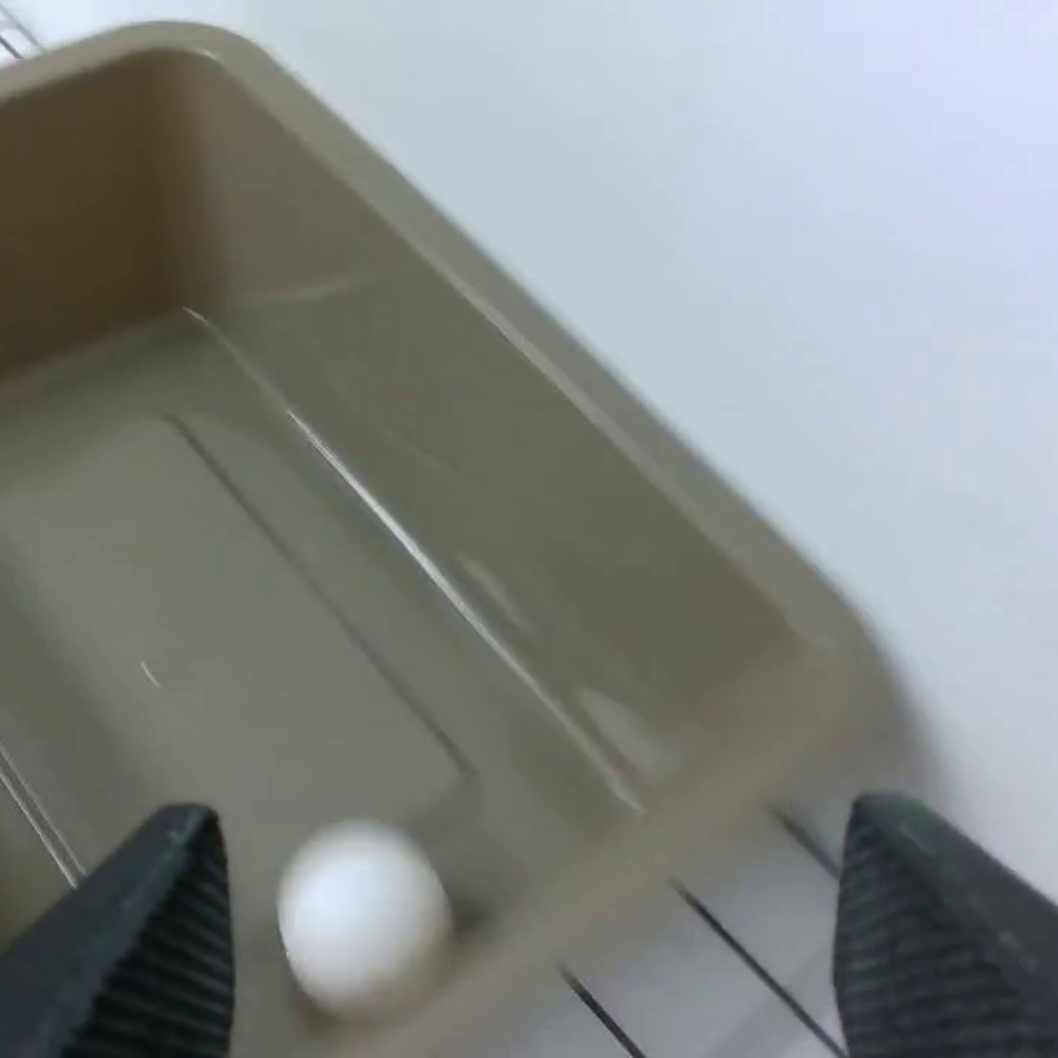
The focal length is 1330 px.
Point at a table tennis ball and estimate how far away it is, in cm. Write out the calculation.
Location: (362, 886)
Edge pixels: (284, 944), (443, 891)
Apparent size = √((443 − 284)² + (944 − 891)²) = 168 px
True size ≈ 3.9 cm
Distance from the camera = focal length × true size / apparent size = 1330 × 3.9 / 168 = 30.9 cm
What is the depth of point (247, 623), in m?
0.39
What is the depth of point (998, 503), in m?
0.26
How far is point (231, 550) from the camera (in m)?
0.41
